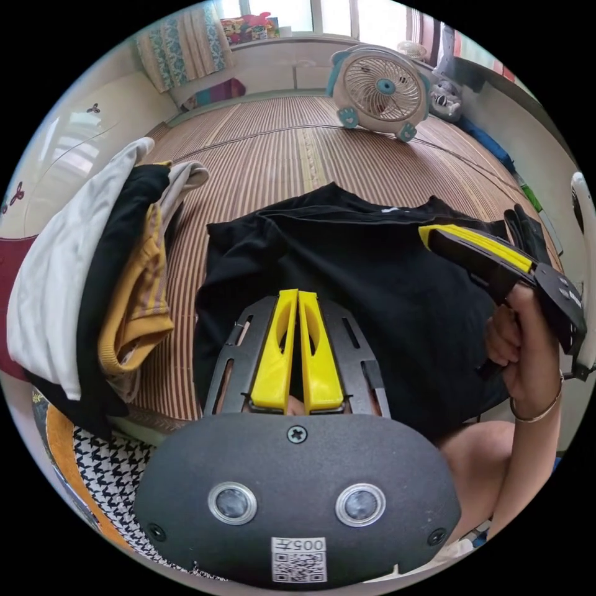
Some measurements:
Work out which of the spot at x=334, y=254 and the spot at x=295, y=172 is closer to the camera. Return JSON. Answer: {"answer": "spot at x=334, y=254"}
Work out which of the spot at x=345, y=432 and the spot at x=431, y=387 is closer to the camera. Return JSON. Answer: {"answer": "spot at x=345, y=432"}
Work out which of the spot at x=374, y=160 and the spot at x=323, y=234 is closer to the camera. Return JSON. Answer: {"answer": "spot at x=323, y=234"}
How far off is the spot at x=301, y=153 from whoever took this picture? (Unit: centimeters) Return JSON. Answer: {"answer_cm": 30.8}
